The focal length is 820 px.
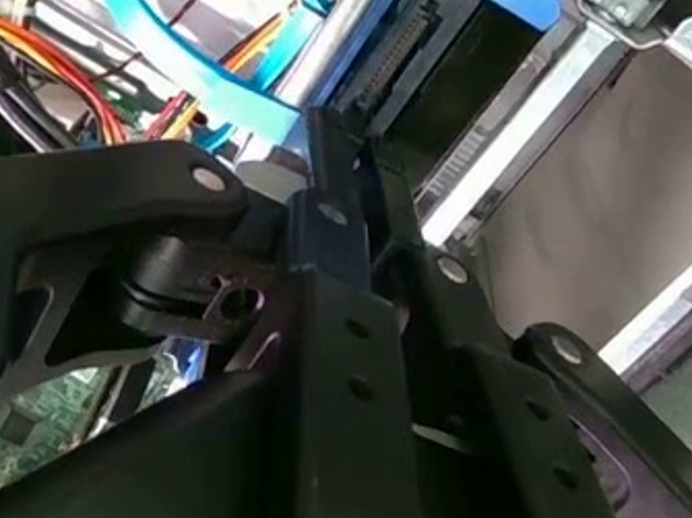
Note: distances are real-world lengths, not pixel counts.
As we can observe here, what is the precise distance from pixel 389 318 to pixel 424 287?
21 mm

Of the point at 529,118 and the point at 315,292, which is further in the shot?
the point at 529,118

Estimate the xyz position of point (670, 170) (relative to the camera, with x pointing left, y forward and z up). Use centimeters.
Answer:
(-8.5, 22.0, 2.4)

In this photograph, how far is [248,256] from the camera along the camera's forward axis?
0.114m

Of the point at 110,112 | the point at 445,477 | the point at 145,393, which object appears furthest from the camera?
the point at 145,393

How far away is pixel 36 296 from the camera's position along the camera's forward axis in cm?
9.4

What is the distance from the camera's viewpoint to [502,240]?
1.003 ft

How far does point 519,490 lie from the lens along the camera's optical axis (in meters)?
0.084

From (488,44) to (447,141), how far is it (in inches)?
0.80

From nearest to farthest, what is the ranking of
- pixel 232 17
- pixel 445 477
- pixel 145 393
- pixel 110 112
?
pixel 445 477 → pixel 110 112 → pixel 232 17 → pixel 145 393

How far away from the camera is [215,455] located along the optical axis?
7.8 cm

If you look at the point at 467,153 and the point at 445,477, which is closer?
the point at 445,477

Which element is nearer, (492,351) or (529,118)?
(492,351)

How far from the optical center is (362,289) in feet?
0.348

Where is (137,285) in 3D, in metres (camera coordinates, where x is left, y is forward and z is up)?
(0.028, 0.109, -0.004)

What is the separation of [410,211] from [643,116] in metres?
0.143

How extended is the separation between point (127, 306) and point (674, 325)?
10.3 cm

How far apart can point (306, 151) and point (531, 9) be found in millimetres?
44

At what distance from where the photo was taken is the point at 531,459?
88mm

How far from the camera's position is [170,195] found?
104 mm

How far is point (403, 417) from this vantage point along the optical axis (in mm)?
84

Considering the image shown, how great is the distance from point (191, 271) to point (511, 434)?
46 millimetres

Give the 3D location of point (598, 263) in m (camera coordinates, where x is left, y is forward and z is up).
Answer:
(-0.071, 0.237, -0.001)
